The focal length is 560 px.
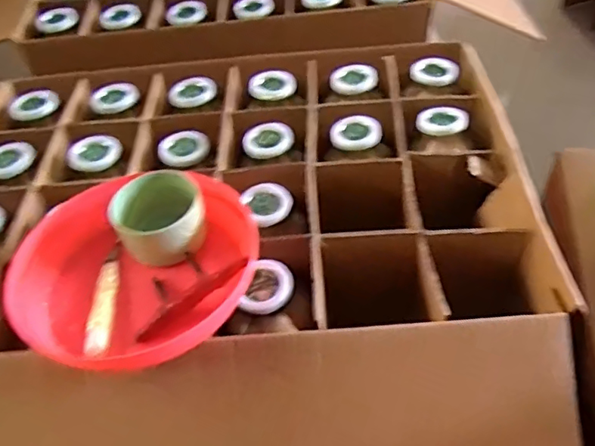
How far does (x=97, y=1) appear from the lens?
1020 millimetres

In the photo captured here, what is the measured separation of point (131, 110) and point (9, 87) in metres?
0.205

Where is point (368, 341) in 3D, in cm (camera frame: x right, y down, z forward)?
(6.7, 11.2, 52.7)

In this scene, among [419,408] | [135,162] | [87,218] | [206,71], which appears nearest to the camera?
[419,408]

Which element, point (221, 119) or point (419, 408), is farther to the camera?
point (221, 119)

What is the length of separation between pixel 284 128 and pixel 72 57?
39.4 centimetres

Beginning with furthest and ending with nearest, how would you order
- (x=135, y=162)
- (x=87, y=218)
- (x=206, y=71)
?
(x=206, y=71), (x=135, y=162), (x=87, y=218)

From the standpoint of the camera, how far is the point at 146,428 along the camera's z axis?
529mm

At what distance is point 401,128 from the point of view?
2.435 feet

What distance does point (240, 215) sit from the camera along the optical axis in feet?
1.907

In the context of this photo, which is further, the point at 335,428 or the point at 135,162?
the point at 135,162

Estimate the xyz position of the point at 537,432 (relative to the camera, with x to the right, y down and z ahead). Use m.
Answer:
(0.221, 0.192, 0.506)

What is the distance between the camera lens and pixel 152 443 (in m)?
0.527

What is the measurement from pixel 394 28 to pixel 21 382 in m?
0.753

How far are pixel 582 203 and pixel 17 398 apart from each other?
749mm

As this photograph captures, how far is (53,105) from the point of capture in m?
0.849

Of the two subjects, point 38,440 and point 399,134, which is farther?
point 399,134

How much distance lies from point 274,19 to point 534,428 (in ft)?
2.463

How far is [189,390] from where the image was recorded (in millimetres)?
524

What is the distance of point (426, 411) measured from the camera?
0.528 m

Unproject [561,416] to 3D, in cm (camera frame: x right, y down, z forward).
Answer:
(24.0, 17.6, 50.1)

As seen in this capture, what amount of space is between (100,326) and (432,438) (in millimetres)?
334

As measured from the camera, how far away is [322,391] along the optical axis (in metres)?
0.533
